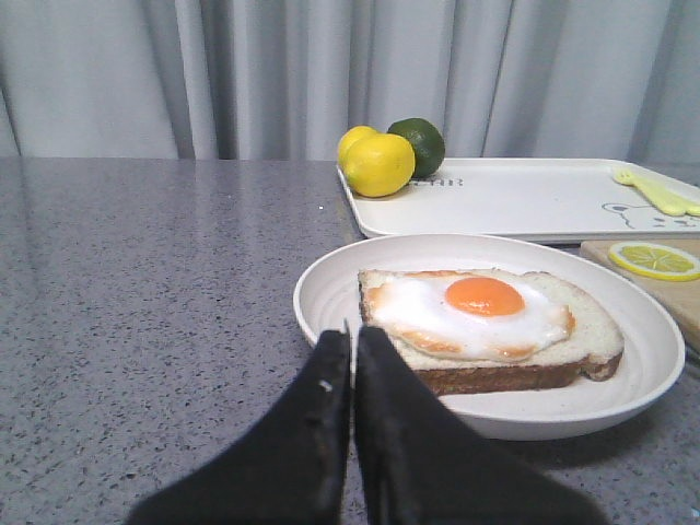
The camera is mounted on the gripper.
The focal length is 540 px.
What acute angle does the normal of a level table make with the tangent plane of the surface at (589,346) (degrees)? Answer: 87
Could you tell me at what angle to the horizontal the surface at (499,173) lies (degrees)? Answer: 3
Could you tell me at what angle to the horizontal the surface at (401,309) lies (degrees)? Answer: 8
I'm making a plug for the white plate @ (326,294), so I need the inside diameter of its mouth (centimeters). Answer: 19
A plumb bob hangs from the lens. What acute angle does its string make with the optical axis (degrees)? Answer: 66
